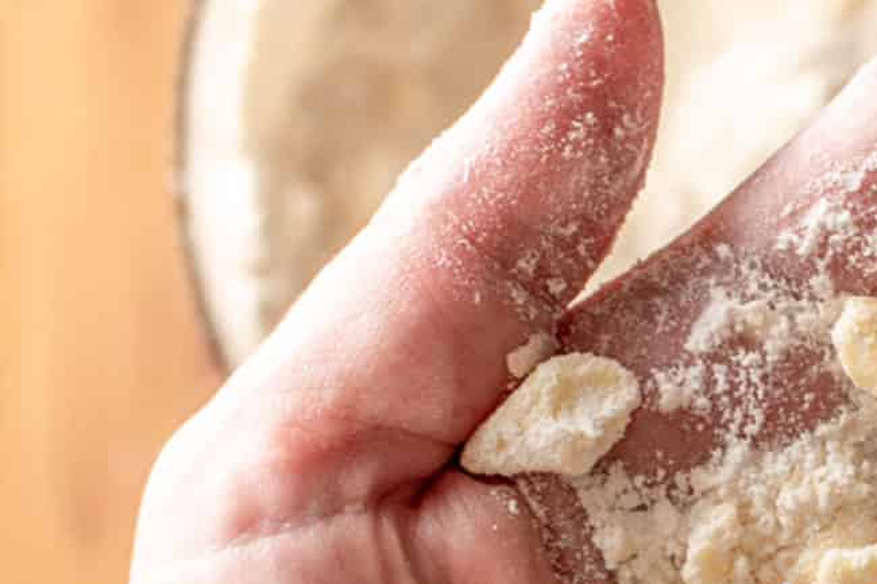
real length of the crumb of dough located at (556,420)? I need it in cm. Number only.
2.0
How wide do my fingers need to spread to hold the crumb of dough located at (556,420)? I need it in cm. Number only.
1.2
